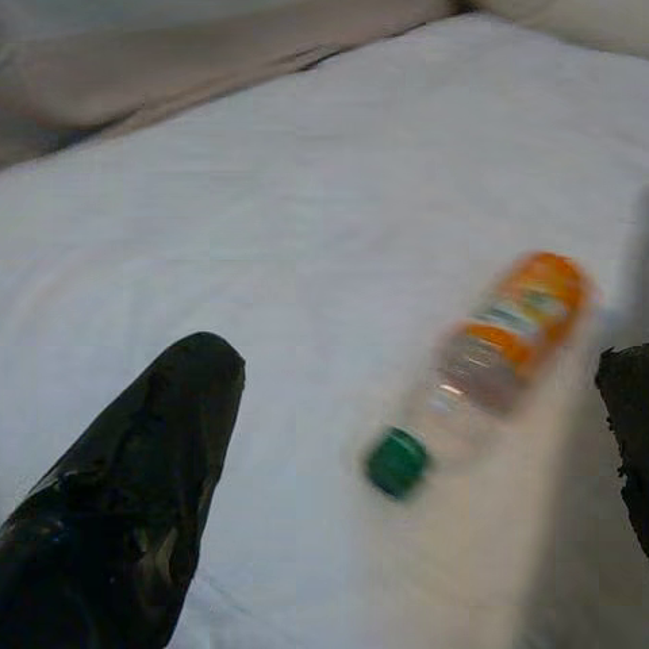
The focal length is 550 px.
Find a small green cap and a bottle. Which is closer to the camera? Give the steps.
Small green cap: pixel (399, 460), depth ≈ 27.0 cm
Bottle: pixel (492, 354), depth ≈ 30.7 cm
Compare the depths: 27.0 < 30.7
Closer to the camera: small green cap
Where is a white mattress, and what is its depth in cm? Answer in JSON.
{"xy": [318, 217], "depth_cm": 43.2}
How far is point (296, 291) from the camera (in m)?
0.37
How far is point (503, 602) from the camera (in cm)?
24.6
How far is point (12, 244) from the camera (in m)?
0.37
